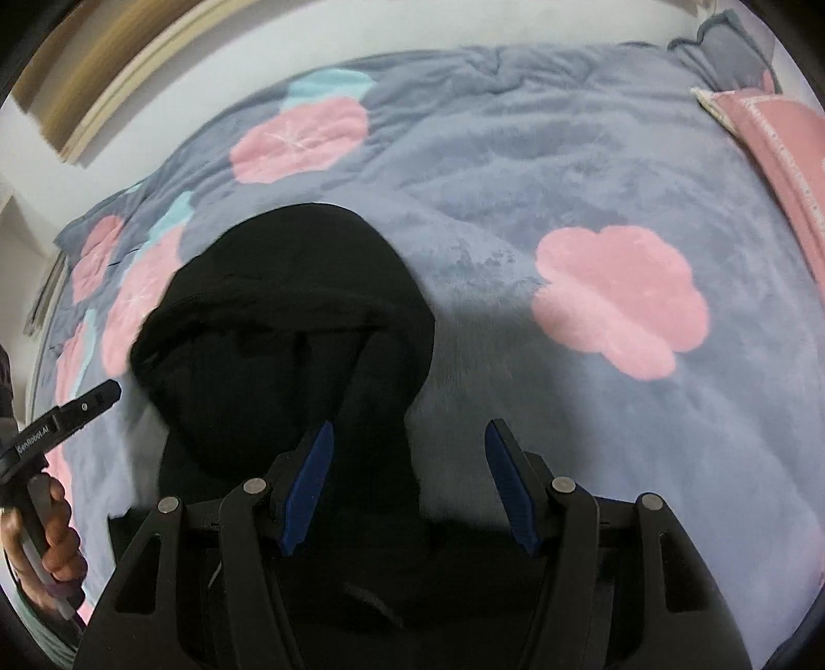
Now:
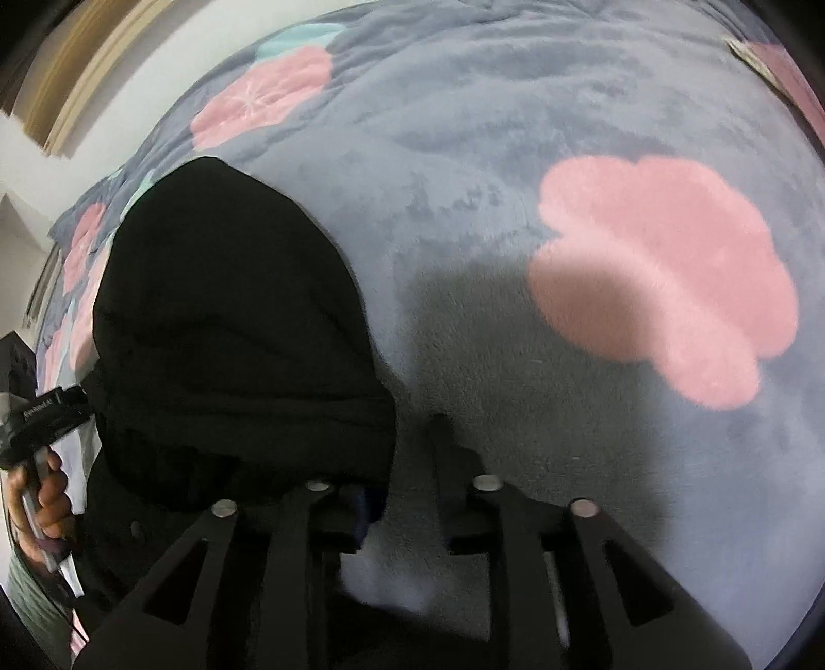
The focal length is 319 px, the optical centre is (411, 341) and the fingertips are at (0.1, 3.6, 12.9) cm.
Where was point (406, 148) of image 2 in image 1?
[448, 216]
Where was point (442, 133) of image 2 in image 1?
[472, 207]
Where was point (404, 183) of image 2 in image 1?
[453, 245]
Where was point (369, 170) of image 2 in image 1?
[426, 231]
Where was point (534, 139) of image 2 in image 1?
[533, 215]
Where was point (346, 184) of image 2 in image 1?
[411, 240]
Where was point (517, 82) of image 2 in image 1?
[521, 162]
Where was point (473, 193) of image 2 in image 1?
[497, 254]
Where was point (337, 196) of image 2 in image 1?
[406, 248]
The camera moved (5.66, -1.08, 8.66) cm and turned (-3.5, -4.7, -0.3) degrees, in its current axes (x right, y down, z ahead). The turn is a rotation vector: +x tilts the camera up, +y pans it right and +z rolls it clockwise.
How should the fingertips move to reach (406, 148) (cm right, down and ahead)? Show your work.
Same point in image 1: (448, 216)
Lens distortion: too large to triangulate
Depth ≈ 16.0 cm
Right of the camera ≈ -0.3 cm
Down from the camera ≈ -11.2 cm
From the fingertips = (right, down, depth) − fingertips = (-0.3, -11.2, 16.0) − (0.1, 3.6, 12.9) = (-0.4, -14.8, 3.1) cm
Is that point where the fingertips would close? no
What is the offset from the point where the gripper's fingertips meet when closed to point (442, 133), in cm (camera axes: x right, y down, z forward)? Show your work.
Same point in image 1: (472, 207)
Lens distortion: significant, but it mostly cancels in the depth
Without the rotation = (472, 207) rotated by (3.5, 4.7, 0.3) degrees = (503, 181)
Shift in x = 503 − 442 = 61 px
Pixels from centre = 503 − 411 = 92 px
Depth = (focal length × move right − pixels from centre × move ahead) / shift = (319 × 5.66 − 92 × 8.66) / 61 = (1805.54 − 796.72) / 61 = 1008.82 / 61 = 16.5 cm
Right of the camera ≈ 1.9 cm
Down from the camera ≈ -12.8 cm
From the fingertips = (right, down, depth) − fingertips = (1.9, -12.8, 16.5) − (0.1, 3.6, 12.9) = (1.8, -16.4, 3.6) cm
Is that point where the fingertips would close? no
